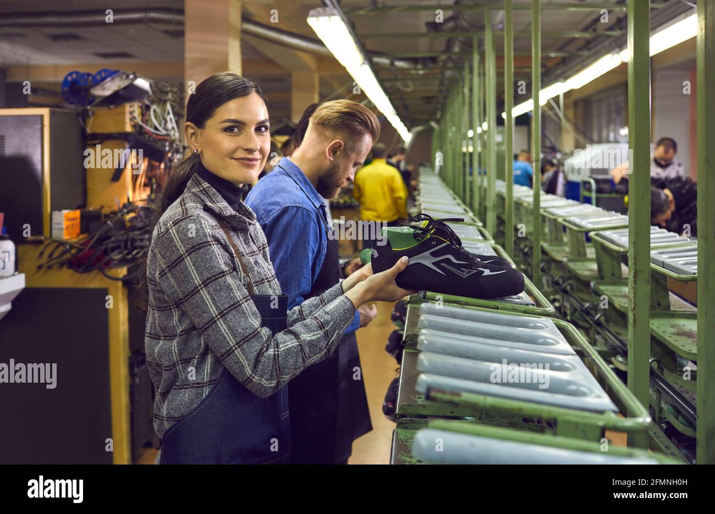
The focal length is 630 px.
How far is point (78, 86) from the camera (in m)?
3.822
